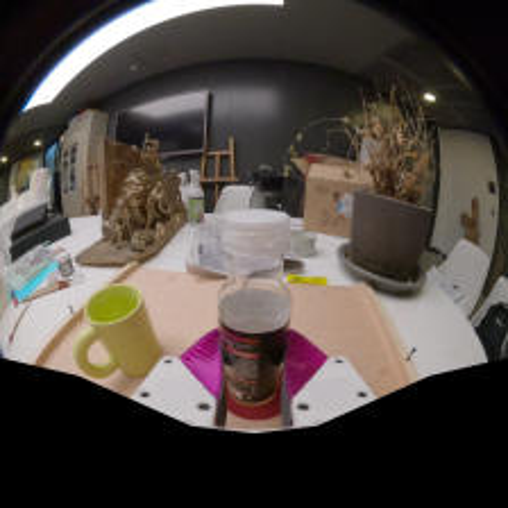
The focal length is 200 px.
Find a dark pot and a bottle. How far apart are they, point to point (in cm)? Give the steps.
Dark pot: at (388, 236), depth ≈ 34.6 cm
Bottle: at (255, 302), depth ≈ 9.7 cm
Difference across the image ≈ 28.7 cm
Depth difference = 34.6 - 9.7 = 24.9 cm
Total distance = sqrt(difference across the image^2 + depth difference^2) = sqrt(28.7^2 + 24.9^2) = 38.0 cm
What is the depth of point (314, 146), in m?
2.10
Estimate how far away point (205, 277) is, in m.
0.42
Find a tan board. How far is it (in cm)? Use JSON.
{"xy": [352, 323], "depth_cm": 29.0}
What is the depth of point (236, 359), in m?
0.11
